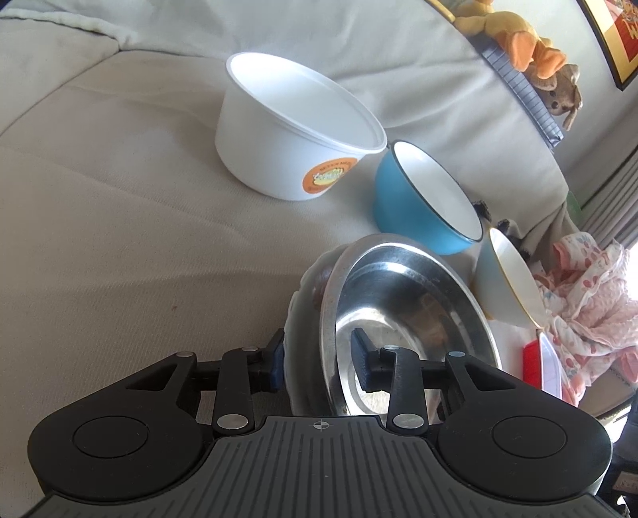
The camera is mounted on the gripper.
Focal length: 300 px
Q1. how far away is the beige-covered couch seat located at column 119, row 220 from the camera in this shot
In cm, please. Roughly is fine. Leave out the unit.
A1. 16

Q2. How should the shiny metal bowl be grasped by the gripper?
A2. The gripper should pinch the bowl's rim with one finger inside and one outside, then lift it gently.

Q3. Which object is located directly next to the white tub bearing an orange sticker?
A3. A blue bowl with a white interior is next to the white tub.

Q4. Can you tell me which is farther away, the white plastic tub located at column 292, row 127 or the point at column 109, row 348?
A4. white plastic tub located at column 292, row 127

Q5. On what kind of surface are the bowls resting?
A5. A beige fabric-covered couch

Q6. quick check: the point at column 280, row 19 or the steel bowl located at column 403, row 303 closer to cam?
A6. steel bowl located at column 403, row 303

